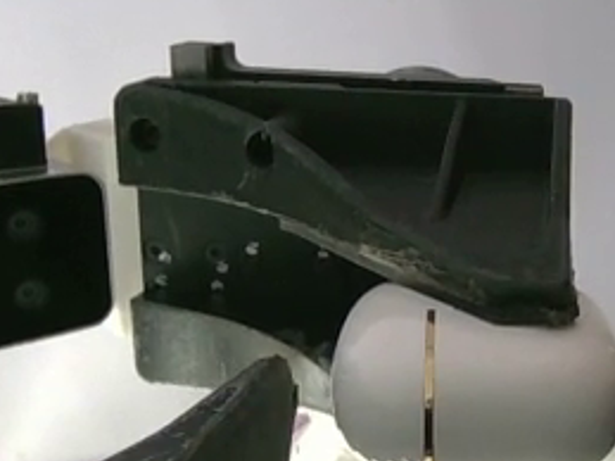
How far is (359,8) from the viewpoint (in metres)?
0.706

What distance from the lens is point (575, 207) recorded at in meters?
0.774

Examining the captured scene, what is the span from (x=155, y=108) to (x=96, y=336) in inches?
27.76

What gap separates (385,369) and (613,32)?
2.055 ft

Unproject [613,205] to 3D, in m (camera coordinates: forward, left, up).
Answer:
(0.767, -0.261, 0.022)

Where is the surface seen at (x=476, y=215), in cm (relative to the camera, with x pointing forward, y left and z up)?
(16.7, -3.1, 0.3)

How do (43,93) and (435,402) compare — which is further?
(43,93)

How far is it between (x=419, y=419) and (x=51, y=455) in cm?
89.9

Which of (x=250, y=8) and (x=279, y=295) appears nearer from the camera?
(x=279, y=295)

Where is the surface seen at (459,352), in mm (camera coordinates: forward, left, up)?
(130, -22, -17)

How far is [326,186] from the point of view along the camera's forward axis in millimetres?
174

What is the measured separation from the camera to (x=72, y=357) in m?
0.900

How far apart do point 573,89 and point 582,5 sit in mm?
68

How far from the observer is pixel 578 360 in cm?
12.7

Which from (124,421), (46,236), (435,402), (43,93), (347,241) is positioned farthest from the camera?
(124,421)

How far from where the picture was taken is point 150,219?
9.09 inches

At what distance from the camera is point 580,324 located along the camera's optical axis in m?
0.133

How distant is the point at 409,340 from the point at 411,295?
14mm

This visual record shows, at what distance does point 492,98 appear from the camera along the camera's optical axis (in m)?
0.197

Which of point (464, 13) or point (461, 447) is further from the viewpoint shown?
point (464, 13)

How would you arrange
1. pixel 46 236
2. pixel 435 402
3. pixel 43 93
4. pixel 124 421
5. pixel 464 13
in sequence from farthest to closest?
pixel 124 421, pixel 43 93, pixel 464 13, pixel 46 236, pixel 435 402

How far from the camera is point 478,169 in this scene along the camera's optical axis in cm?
19.1

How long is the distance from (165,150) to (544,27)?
54.7 cm
